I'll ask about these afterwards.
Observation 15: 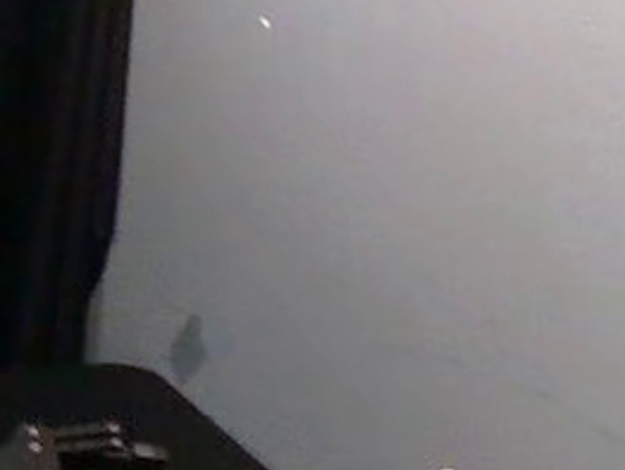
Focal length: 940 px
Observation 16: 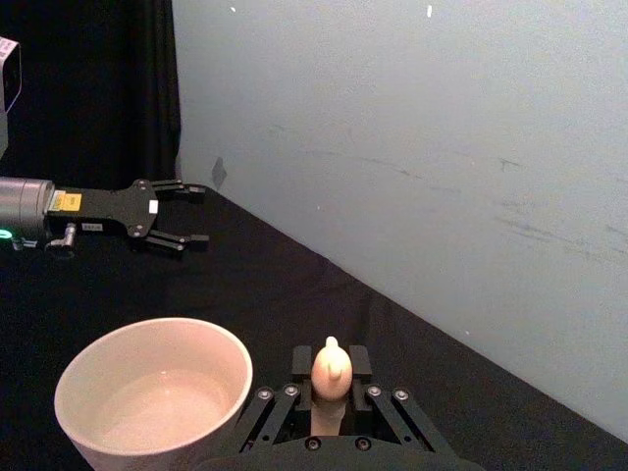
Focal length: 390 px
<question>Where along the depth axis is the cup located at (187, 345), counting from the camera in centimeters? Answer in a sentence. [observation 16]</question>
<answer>It's 33 centimeters away.</answer>
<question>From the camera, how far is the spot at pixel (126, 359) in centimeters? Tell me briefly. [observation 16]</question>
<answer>32 centimeters, roughly.</answer>
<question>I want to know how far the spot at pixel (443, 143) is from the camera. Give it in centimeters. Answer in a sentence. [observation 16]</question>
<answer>The depth is 45 centimeters.</answer>
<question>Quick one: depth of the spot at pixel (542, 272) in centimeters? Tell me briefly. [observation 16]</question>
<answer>Close to 39 centimeters.</answer>
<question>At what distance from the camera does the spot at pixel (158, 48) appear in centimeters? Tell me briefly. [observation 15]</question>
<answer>Around 101 centimeters.</answer>
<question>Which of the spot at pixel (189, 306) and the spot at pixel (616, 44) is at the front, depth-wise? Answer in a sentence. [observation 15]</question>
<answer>The spot at pixel (616, 44) is in front.</answer>
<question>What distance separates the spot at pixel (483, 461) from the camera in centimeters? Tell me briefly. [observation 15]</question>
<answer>61 centimeters or so.</answer>
